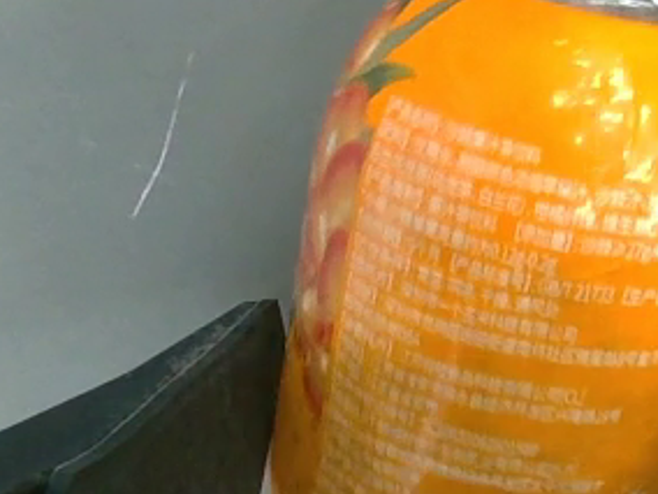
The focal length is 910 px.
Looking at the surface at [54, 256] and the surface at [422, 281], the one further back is the surface at [54, 256].
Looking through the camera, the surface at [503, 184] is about 3.8 in away.
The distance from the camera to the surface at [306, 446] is 4.8 in.
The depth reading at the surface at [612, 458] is 4.2 in.
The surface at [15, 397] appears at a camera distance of 7.5 in.
